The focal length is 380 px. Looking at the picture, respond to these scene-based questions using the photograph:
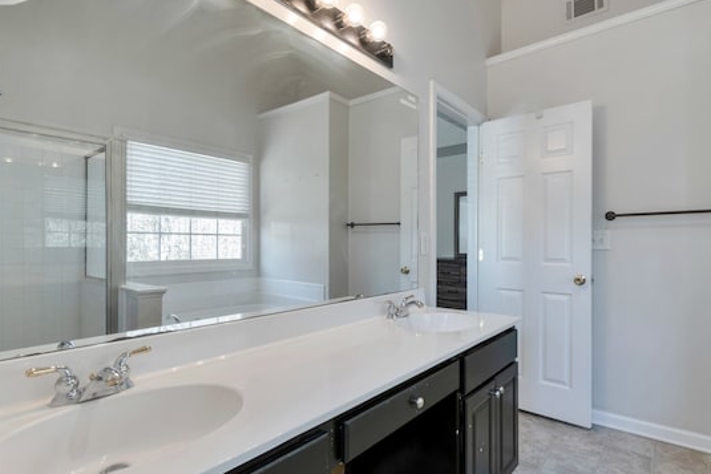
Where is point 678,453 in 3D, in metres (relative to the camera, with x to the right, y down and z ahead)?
(1.74, 1.17, 1.92)

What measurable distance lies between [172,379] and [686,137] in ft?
8.75

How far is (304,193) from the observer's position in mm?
1531

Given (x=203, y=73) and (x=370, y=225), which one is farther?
(x=370, y=225)

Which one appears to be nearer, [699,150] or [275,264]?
[275,264]

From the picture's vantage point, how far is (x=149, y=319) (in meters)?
1.05

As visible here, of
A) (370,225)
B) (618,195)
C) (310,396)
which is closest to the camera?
(310,396)

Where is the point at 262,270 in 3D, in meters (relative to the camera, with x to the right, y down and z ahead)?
(-0.32, 0.12, 1.35)

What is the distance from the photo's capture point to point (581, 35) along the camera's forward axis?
2387mm

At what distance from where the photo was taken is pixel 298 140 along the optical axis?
1501 mm

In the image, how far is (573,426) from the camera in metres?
2.22

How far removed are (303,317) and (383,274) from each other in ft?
1.87

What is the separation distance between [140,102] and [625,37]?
2.63 m

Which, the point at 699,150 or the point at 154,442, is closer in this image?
the point at 154,442

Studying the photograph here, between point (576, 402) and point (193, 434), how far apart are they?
2.24m

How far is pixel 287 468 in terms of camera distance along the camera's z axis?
68 centimetres

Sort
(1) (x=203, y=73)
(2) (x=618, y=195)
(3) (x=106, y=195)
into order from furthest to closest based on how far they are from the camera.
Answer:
(2) (x=618, y=195) → (1) (x=203, y=73) → (3) (x=106, y=195)

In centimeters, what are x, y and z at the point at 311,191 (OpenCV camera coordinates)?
(-18, -18, 156)

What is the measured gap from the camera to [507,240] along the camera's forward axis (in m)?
2.52

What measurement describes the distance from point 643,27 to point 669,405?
2.20 m

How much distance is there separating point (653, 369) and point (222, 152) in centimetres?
254

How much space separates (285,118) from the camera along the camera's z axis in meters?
1.45

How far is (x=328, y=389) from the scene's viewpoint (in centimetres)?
88
